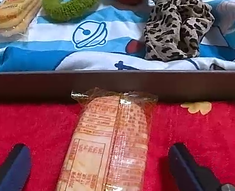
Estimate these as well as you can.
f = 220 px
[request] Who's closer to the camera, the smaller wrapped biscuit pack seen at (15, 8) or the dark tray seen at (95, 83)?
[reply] the dark tray
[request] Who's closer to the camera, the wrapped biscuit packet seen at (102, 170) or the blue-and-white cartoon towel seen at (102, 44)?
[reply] the wrapped biscuit packet
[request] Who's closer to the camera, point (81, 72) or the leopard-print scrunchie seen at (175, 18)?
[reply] point (81, 72)
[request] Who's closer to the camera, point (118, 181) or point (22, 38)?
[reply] point (118, 181)
